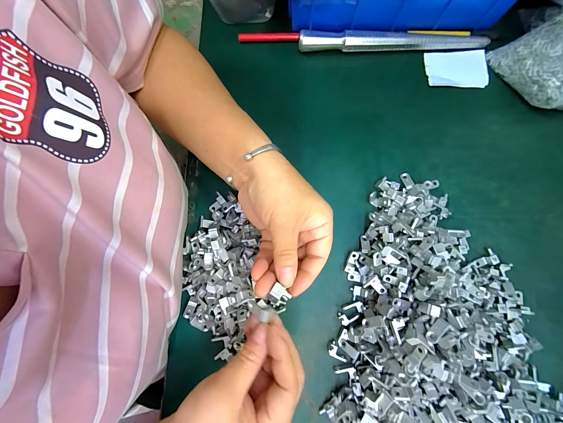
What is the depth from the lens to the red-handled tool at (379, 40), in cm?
33.1
